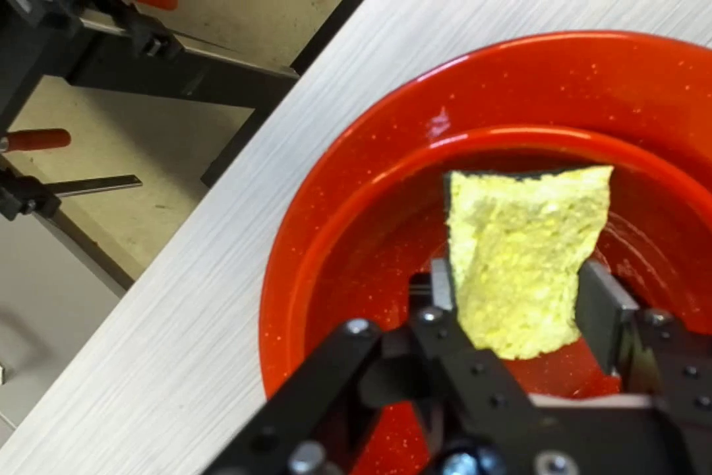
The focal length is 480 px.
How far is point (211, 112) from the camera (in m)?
1.194
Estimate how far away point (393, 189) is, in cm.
17.7
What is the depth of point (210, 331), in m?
0.241
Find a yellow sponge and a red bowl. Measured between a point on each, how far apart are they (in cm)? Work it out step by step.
Yellow sponge: at (525, 221), depth ≈ 15.3 cm
Red bowl: at (649, 90), depth ≈ 15.6 cm
Gap in the image plane ≈ 5.9 cm
Depth gap = 15.6 - 15.3 = 0.3 cm
Total distance = sqrt(gap in the image plane^2 + depth gap^2) = sqrt(5.9^2 + 0.3^2) = 5.9 cm
